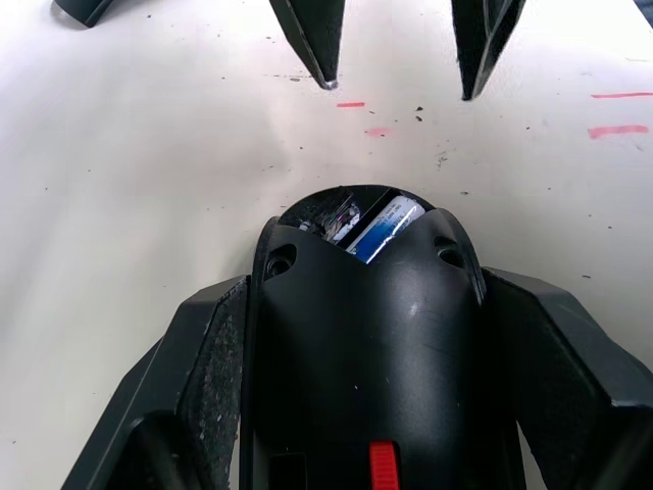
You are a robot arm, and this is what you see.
[request] which is deeper the point at (453, 231) or the point at (578, 337)
[reply] the point at (453, 231)
[request] Of the point at (163, 228) and the point at (171, 348), which has the smaller depth?
[reply] the point at (171, 348)
[request] Of the point at (266, 277) and the point at (333, 181), which has the smaller depth?
[reply] the point at (266, 277)
[request] How far is the point at (462, 250) from me, looking through this camera? Use cm. No need to be exact. Say it as you would aloud.
[reply] ten centimetres
[request] Compute the norm of the vector from the point at (171, 348) to the point at (333, 181). Use cm. No need to be exact. Say it as you would aloud.
[reply] ten centimetres
[request] What's the length of the vector from the point at (462, 250) to the point at (578, 337)? Use cm. No need to be exact. Say it as you would aloud.
[reply] four centimetres
